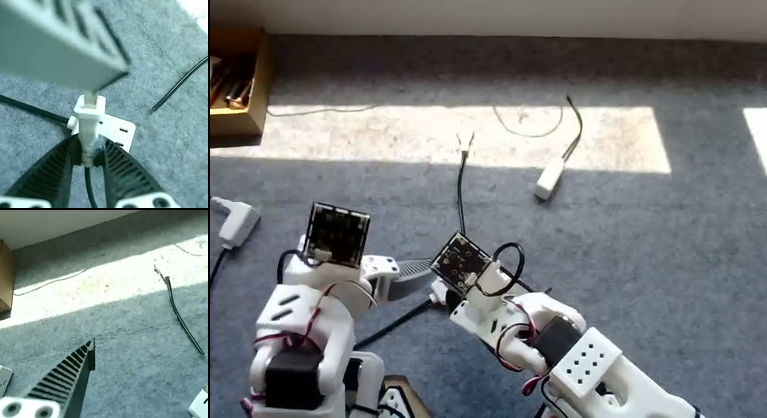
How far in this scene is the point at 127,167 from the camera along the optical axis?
9.7 cm

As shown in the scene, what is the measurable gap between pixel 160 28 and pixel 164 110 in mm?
94

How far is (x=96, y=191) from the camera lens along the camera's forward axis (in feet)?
0.52

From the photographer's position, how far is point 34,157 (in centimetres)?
16.2

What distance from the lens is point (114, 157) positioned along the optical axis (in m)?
0.10

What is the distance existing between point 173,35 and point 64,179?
0.629 ft

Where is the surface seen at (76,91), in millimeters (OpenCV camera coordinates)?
(-26, -12, 184)

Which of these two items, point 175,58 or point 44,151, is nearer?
point 44,151

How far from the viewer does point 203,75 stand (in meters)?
0.20

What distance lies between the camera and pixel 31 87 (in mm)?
181

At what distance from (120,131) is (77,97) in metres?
0.05

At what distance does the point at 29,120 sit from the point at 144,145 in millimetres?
103

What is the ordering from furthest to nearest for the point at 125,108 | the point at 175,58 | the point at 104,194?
1. the point at 175,58
2. the point at 125,108
3. the point at 104,194

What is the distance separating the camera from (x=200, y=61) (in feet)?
0.68

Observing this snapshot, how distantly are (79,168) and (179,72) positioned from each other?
0.14 meters

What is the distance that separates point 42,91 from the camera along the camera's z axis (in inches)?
7.11

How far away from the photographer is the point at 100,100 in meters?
0.10

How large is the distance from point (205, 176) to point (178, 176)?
25 mm

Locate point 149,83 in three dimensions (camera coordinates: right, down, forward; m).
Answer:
(0.045, -0.020, 0.194)

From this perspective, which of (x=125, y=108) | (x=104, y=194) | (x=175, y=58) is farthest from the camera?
(x=175, y=58)

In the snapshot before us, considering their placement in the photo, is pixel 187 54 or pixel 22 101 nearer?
pixel 22 101

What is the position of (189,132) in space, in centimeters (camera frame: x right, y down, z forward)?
(7.9, 2.6, 18.3)

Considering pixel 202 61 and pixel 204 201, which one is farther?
pixel 202 61
